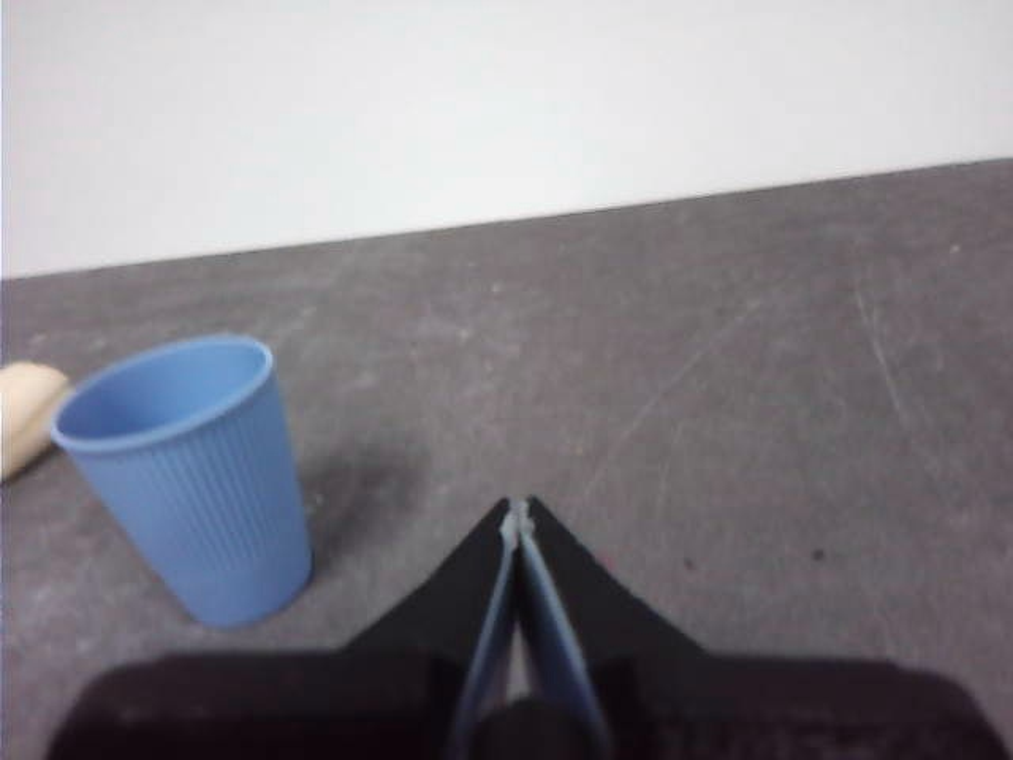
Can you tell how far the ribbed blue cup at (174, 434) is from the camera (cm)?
25.5
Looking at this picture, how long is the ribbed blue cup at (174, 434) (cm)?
12.2
